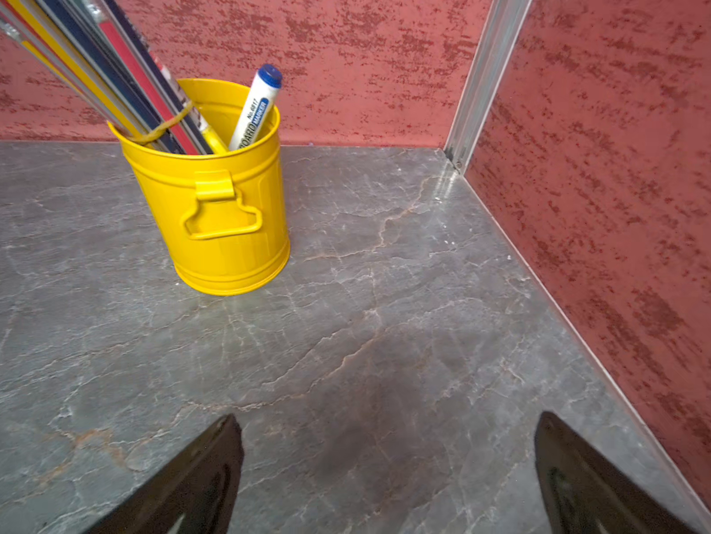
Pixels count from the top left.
Would moving the gripper 30cm in its pointing direction leave it still before the glossy yellow painted-metal bucket near [220, 204]?
A: No B: Yes
A
Relative to the gripper, is the glossy yellow painted-metal bucket near [220, 204] on the left?
A: No B: Yes
B
Going by the picture from the wrist, should the gripper shift up or shift down to point at the glossy yellow painted-metal bucket near [220, 204]?
A: down B: up
B
